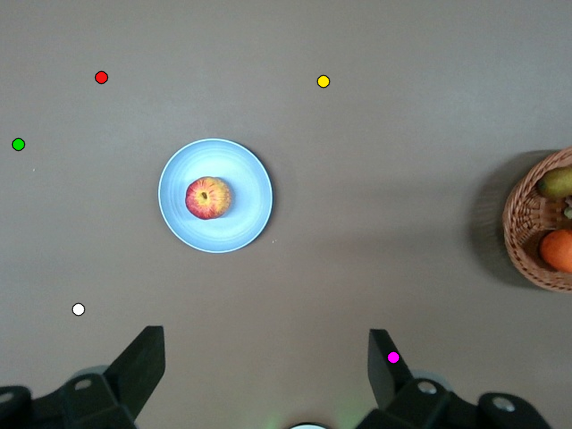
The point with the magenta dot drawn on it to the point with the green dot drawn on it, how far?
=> About 74.3 cm.
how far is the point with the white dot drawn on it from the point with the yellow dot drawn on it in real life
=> About 63.2 cm.
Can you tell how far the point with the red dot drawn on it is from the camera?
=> About 59.2 cm.
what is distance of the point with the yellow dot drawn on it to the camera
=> About 58.4 cm.
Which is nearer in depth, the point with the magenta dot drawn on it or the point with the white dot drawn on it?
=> The point with the magenta dot drawn on it.
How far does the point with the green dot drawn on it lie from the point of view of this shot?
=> About 61.8 cm.
